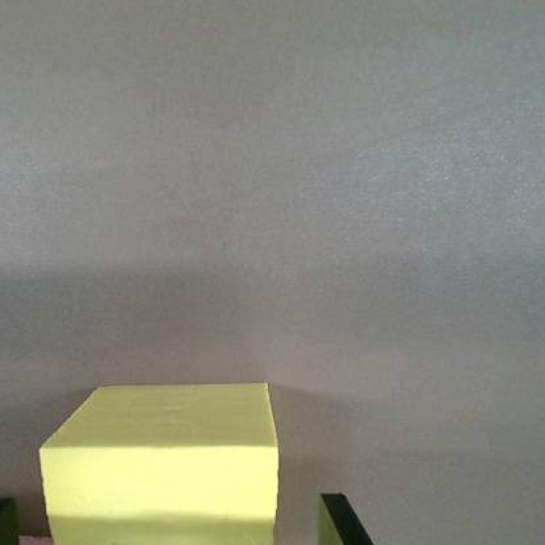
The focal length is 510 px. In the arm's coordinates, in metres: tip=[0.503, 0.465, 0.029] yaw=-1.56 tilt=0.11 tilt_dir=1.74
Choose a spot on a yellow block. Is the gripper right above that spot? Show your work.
Yellow block: at (164, 502)
Spot straight below the gripper: (168, 504)
Error right in the picture ≈ 0.005 m
Error up in the picture ≈ 0.018 m
Picture right, in the arm's axes = (cos(yaw), sin(yaw)) = (cos(-1.56), sin(-1.56)) = (0.011, -1.000)
Picture up, in the arm's axes = (-sin(yaw), cos(yaw)) = (1.000, 0.011)
Move = error right × picture right + error up × picture up = 0.005 × (0.011, -1.000) + 0.018 × (1.000, 0.011) = (0.018, -0.005) m
Goal = tip + move = (0.503, 0.465) + (0.018, -0.005) = (0.521, 0.460) m
Length of the move = √(0.018² + (-0.005)²) = 0.019 m
Lined up (within 0.02 m)? 0.019 < 0.02, so yes
